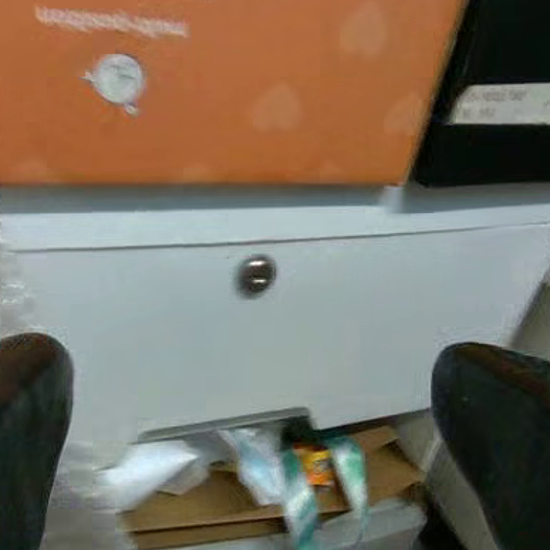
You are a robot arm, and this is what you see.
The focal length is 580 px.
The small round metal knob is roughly 19 mm across.
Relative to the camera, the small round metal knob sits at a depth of 286 mm.
